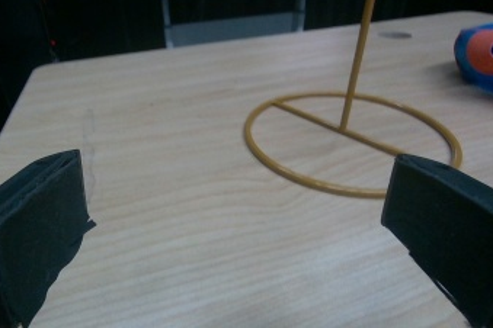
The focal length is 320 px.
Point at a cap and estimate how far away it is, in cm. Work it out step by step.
Position in the image: (489, 60)
Opposite edges: (483, 25), (483, 89)
Apparent span = 89 - 25 = 64 px
Physical span ≈ 6.3 cm
Depth = focal length · physical span / apparent span = 320 · 6.3 / 64 = 31.5 cm
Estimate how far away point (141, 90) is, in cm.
36.3
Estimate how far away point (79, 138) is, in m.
0.279
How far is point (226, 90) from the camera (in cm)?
35.0
